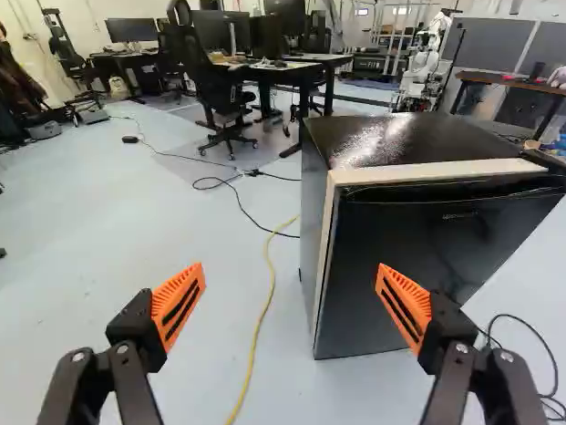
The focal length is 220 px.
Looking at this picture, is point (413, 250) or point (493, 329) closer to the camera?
point (413, 250)

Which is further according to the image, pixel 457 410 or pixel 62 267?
pixel 62 267

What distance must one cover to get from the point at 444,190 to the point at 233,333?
0.933 meters

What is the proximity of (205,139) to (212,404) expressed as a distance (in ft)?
9.022

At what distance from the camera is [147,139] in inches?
113.12

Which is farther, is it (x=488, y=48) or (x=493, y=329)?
(x=488, y=48)

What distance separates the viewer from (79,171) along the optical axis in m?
2.236

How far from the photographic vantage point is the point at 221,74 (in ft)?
5.874

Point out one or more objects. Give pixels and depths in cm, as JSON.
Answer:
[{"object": "fridge", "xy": [418, 269], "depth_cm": 49.7}]

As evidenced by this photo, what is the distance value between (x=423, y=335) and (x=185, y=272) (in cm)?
15.7

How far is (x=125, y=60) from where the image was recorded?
421.5 cm

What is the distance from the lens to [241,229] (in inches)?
57.47

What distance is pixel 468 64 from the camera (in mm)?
2568

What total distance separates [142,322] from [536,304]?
1.639 m

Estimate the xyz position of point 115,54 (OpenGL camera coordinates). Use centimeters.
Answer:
(-313.3, 295.2, -421.2)

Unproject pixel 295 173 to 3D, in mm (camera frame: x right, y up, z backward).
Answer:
(121, 358, -2059)

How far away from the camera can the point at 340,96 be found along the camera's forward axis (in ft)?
15.681

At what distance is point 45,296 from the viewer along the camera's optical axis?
3.645 feet
